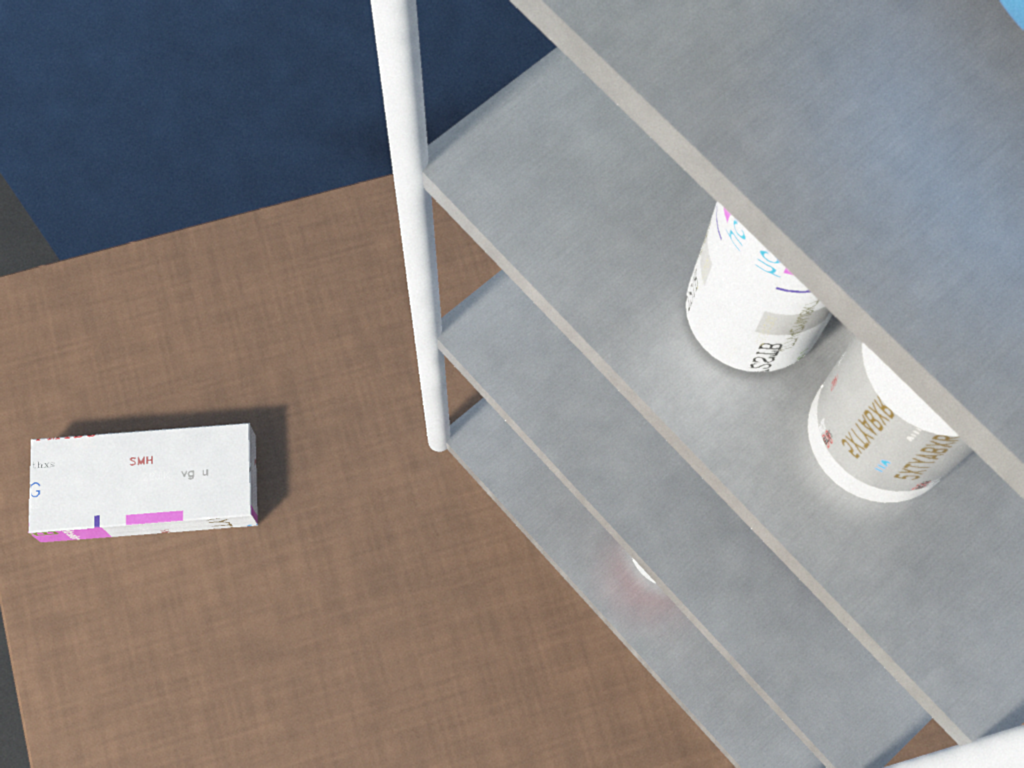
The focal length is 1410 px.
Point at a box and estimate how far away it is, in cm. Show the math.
Position in the image: (143, 482)
Edges: (30, 491), (255, 474)
Size in the image = sqrt((255 - 30)^2 + (491 - 474)^2) = 226 px
Real size: about 14.0 cm
Depth = focal length * real size / size in the image = 1410 * 14.0 / 226 = 87.3 cm
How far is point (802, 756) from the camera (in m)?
0.847
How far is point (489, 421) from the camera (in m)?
0.915
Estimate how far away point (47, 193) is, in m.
1.374
